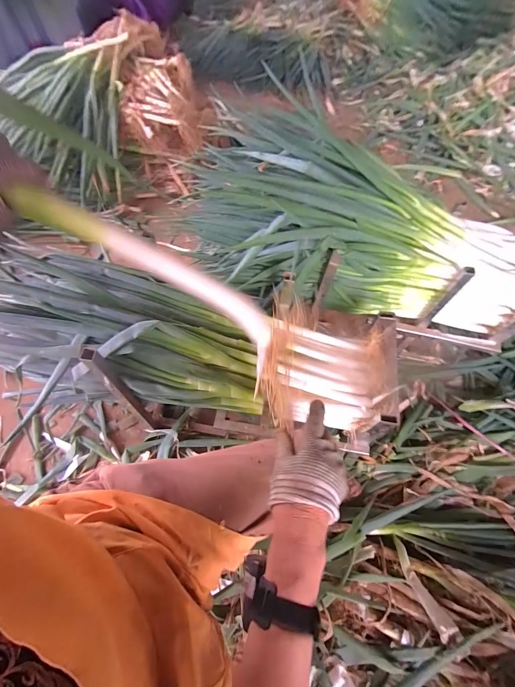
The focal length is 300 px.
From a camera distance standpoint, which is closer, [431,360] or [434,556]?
[434,556]

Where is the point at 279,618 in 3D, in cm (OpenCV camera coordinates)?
(1.9, 24.8, 24.4)

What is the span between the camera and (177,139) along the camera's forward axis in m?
1.359

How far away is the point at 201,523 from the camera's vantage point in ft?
1.205

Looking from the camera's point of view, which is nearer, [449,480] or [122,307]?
[122,307]

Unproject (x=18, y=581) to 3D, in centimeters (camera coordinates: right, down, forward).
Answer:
(-15.1, 15.1, 16.5)

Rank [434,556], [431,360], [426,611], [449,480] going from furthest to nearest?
[431,360], [449,480], [434,556], [426,611]

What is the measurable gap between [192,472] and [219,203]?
629 millimetres

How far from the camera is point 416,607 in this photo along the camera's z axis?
58.6 cm

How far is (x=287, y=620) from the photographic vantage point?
0.797ft

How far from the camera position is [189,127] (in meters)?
1.290

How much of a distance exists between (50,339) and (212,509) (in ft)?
1.602

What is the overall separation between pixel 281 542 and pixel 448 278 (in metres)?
0.749

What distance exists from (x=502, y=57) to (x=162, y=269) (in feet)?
6.611

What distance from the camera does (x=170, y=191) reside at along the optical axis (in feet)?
4.739

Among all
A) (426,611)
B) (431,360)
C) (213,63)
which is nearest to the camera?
(426,611)

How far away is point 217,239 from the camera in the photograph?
0.810 meters

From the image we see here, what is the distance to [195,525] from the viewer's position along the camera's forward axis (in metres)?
0.364

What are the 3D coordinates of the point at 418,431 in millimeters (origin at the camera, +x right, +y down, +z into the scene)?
(470, 272, 896)

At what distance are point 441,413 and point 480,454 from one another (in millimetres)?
141

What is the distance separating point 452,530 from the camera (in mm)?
729

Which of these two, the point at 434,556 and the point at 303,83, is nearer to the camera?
the point at 434,556

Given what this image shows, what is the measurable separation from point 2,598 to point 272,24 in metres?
2.979
